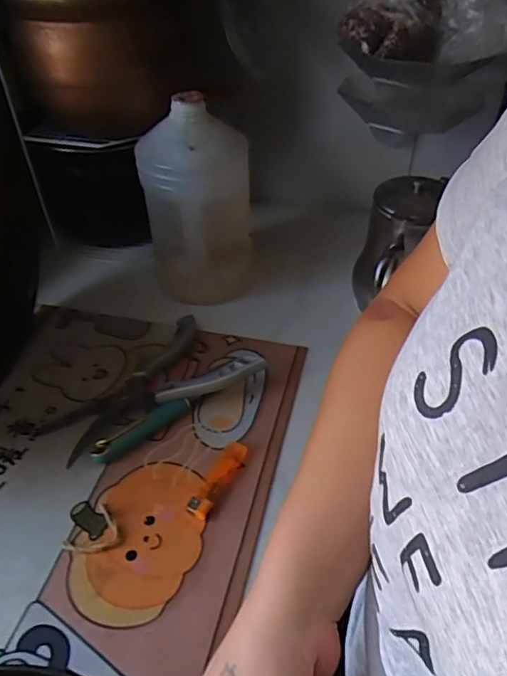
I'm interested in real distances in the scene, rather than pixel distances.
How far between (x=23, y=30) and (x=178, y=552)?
1.861 ft

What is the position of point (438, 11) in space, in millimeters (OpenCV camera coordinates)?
(209, -369, 601)

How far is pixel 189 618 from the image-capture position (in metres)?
0.438

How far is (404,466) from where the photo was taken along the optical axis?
199 millimetres

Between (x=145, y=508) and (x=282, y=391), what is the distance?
199mm

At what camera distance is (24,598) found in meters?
0.454

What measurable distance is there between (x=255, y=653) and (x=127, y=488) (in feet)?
0.880

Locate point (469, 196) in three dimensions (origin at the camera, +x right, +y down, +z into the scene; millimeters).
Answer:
(116, -76, 286)

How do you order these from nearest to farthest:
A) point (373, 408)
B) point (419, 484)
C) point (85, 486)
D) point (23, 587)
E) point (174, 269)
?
point (419, 484), point (373, 408), point (23, 587), point (85, 486), point (174, 269)

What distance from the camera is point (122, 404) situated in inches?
23.44

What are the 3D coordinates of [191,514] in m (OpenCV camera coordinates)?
(-0.057, 0.163, 0.503)

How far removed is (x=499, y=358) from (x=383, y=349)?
6.89 inches

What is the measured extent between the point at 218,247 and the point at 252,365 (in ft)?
0.620

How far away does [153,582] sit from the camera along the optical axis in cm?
46.1

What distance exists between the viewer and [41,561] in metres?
0.477

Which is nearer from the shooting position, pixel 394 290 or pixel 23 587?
pixel 394 290

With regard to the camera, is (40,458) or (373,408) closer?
(373,408)

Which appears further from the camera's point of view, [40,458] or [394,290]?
[40,458]

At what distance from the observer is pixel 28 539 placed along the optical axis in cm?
49.3

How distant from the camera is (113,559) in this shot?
47.6 cm

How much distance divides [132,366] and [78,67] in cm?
33.7

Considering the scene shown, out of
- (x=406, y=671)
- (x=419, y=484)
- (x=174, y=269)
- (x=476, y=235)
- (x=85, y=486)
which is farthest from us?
(x=174, y=269)

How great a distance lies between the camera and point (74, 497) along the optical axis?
52.2 centimetres
